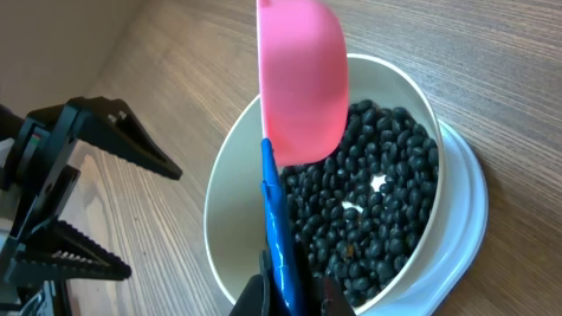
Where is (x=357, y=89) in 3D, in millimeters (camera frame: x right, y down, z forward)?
(52, -47, 259)

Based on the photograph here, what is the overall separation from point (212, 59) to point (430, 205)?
0.42 m

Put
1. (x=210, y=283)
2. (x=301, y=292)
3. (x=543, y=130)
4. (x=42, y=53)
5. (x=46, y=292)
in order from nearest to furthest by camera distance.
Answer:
(x=301, y=292) < (x=543, y=130) < (x=210, y=283) < (x=46, y=292) < (x=42, y=53)

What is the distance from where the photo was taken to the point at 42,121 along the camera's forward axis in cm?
24.9

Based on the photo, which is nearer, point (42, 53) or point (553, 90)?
point (553, 90)

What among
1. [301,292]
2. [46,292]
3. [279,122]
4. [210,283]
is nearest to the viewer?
[301,292]

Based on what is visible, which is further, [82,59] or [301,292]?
[82,59]

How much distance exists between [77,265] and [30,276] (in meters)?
0.03

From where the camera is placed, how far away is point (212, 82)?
1.741ft

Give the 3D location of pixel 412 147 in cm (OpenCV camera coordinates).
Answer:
(8.1, -0.7, 23.2)

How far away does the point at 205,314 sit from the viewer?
0.39 metres

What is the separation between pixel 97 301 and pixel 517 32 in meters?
0.57

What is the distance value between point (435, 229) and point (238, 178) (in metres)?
0.15

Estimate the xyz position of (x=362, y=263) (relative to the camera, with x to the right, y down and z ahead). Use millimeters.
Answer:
(50, 64, 232)

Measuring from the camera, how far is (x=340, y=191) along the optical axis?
26.4 cm

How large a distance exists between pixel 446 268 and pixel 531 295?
0.05 m

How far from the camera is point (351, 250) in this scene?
238 mm

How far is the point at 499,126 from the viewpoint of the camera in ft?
0.85

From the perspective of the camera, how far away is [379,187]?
242 millimetres

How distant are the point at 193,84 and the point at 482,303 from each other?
1.510ft

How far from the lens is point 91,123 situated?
25.1cm

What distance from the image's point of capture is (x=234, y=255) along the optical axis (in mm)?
262

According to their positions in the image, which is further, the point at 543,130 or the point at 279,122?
the point at 543,130
